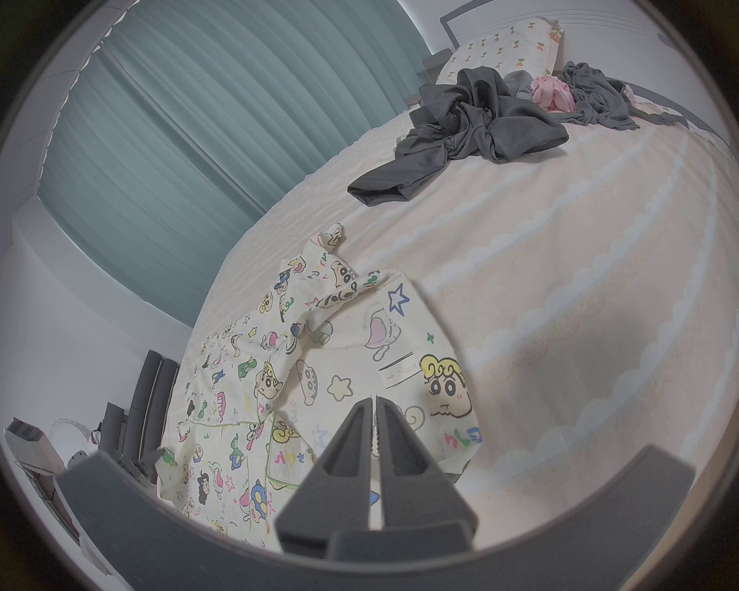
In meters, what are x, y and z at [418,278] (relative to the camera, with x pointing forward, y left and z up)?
(0.195, -0.049, 0.017)

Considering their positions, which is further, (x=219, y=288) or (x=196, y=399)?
(x=219, y=288)

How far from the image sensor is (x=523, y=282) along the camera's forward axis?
0.442 feet

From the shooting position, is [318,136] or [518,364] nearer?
[518,364]

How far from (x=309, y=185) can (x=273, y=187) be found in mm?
643

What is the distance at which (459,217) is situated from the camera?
0.682 feet

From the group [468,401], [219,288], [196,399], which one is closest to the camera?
[468,401]

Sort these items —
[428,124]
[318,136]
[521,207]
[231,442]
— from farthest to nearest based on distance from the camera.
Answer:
[318,136], [428,124], [231,442], [521,207]

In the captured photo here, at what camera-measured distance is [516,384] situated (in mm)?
104

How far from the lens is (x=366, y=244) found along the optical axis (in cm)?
27.2

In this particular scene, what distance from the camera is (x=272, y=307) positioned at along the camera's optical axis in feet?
1.071

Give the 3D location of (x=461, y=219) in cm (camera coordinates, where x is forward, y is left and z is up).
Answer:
(20.5, -10.5, 8.6)

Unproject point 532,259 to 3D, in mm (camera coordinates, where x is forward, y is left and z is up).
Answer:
(139, -139, 31)

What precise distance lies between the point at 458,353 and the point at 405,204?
0.742 feet

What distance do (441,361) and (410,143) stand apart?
0.374 m

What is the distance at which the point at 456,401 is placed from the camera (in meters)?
0.107

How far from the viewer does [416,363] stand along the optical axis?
142 mm

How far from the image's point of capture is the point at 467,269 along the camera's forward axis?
0.170m

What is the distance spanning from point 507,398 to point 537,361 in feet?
0.105

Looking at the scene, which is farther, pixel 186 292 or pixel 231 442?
pixel 186 292

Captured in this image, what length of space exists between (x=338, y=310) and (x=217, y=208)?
5.244ft

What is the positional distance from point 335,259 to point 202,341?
606 mm

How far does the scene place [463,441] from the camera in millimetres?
93
